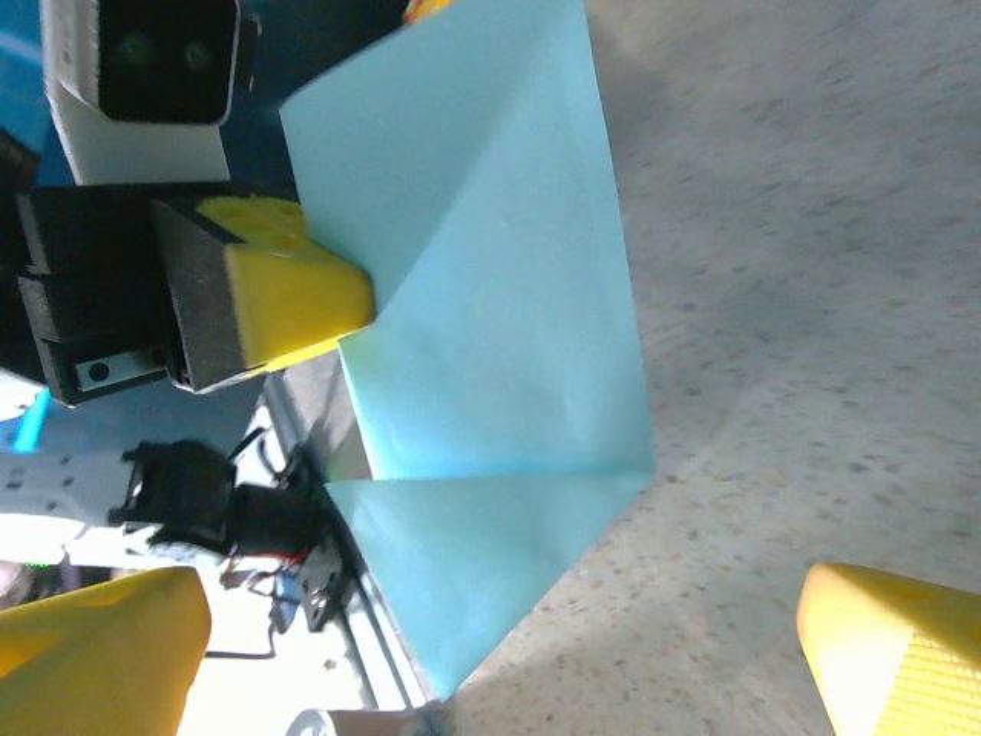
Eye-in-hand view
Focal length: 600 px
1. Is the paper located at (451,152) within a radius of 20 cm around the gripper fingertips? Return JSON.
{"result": true}
